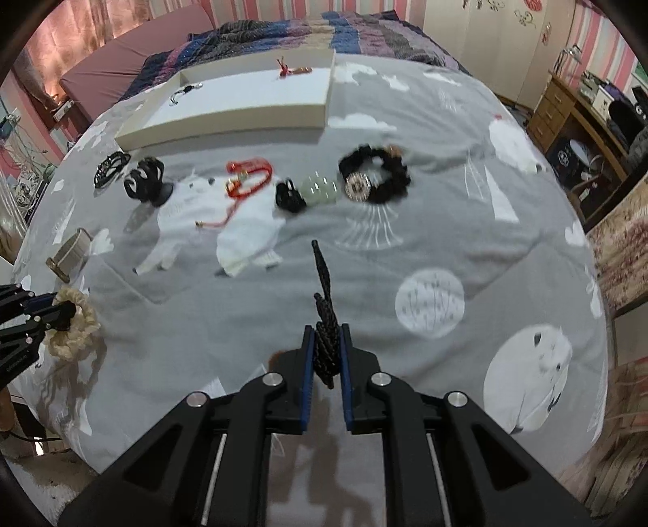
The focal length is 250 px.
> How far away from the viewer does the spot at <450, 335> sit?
approximately 16.3 cm
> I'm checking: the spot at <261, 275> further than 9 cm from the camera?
yes
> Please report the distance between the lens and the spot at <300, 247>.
approximately 19.5 cm
